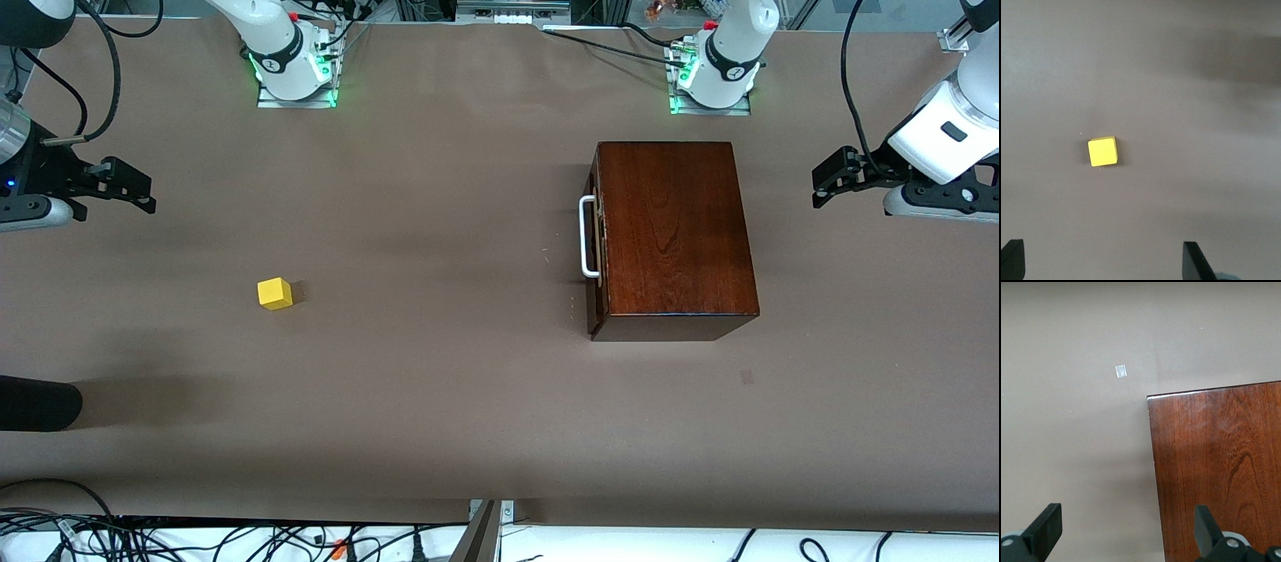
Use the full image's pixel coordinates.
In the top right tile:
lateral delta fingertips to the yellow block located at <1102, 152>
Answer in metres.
0.027 metres to the left
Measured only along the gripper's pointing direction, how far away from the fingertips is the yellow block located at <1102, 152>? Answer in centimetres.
35.5 centimetres
